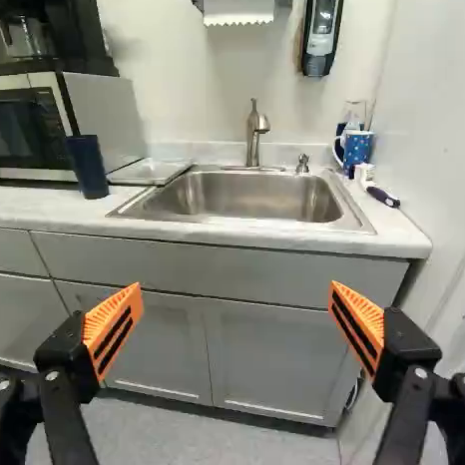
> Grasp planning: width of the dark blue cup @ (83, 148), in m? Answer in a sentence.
The dark blue cup @ (83, 148) measures 0.071 m across.
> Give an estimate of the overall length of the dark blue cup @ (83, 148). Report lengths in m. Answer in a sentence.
At its longest, the dark blue cup @ (83, 148) measures roughly 0.166 m.
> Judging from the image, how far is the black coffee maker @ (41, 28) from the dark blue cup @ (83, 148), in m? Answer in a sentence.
The Euclidean distance from the black coffee maker @ (41, 28) to the dark blue cup @ (83, 148) measures 0.434 m.
